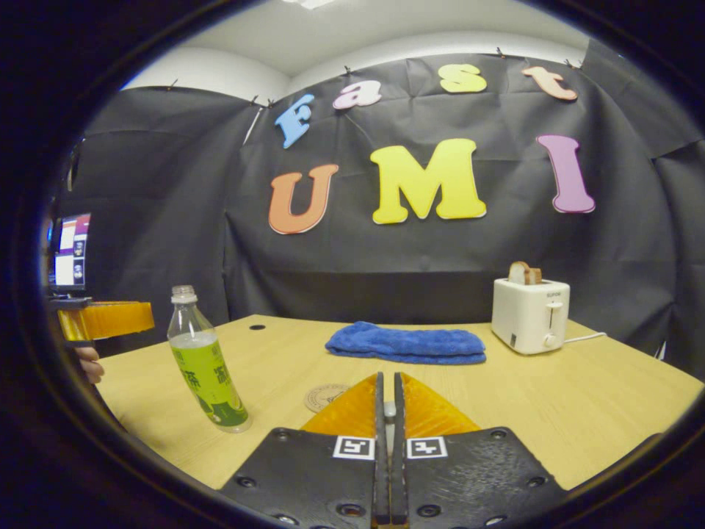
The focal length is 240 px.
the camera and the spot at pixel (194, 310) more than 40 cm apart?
No
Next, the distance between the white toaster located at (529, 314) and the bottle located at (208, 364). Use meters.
0.512
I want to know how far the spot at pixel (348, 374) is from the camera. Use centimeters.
40.0
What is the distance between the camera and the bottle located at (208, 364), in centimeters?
20.1
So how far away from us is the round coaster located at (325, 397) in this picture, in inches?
12.5
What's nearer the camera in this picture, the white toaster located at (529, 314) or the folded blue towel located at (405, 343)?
white toaster
